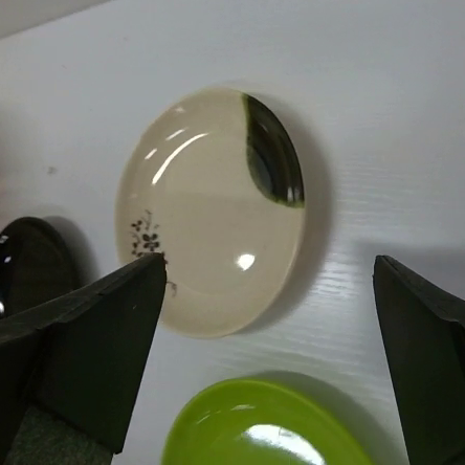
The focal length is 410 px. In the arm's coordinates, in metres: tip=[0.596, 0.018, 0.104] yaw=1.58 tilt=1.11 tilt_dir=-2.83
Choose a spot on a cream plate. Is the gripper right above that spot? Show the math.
Cream plate: at (209, 198)
Spot straight below the gripper: (348, 266)
Offset right in the image ≈ -0.094 m
Offset up in the image ≈ 0.044 m
Image right, in the arm's axes = (cos(yaw), sin(yaw)) = (cos(1.58), sin(1.58)) = (-0.009, 1.000)
Image up, in the arm's axes = (-sin(yaw), cos(yaw)) = (-1.000, -0.009)
Move = offset right · image right + offset up · image up = -0.094 · (-0.009, 1.000) + 0.044 · (-1.000, -0.009) = (-0.043, -0.094) m
Target = tip + move = (0.596, 0.018) + (-0.043, -0.094) = (0.553, -0.076) m
Distance to move = √((-0.043)² + (-0.094)²) = 0.103 m
Lined up (within 0.02 m)? 0.103 ≥ 0.02, so no
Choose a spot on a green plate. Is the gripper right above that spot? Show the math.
Green plate: at (240, 422)
Spot straight below the gripper: (348, 266)
Offset right in the image ≈ -0.065 m
Offset up in the image ≈ -0.087 m
Image right, in the arm's axes = (cos(yaw), sin(yaw)) = (cos(1.58), sin(1.58)) = (-0.009, 1.000)
Image up, in the arm's axes = (-sin(yaw), cos(yaw)) = (-1.000, -0.009)
Move = offset right · image right + offset up · image up = -0.065 · (-0.009, 1.000) + (-0.087) · (-1.000, -0.009) = (0.088, -0.064) m
Target = tip + move = (0.596, 0.018) + (0.088, -0.064) = (0.684, -0.046) m
Distance to move = √(0.088² + (-0.064)²) = 0.109 m
Lined up (within 0.02 m)? 0.109 ≥ 0.02, so no
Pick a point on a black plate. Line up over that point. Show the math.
Black plate: at (28, 268)
Spot straight below the gripper: (348, 266)
Offset right in the image ≈ -0.291 m
Offset up in the image ≈ -0.001 m
Image right, in the arm's axes = (cos(yaw), sin(yaw)) = (cos(1.58), sin(1.58)) = (-0.009, 1.000)
Image up, in the arm's axes = (-sin(yaw), cos(yaw)) = (-1.000, -0.009)
Move = offset right · image right + offset up · image up = -0.291 · (-0.009, 1.000) + (-0.001) · (-1.000, -0.009) = (0.004, -0.291) m
Target = tip + move = (0.596, 0.018) + (0.004, -0.291) = (0.600, -0.273) m
Distance to move = √(0.004² + (-0.291)²) = 0.291 m
Lined up already (within 0.02 m)? 0.291 ≥ 0.02, so no
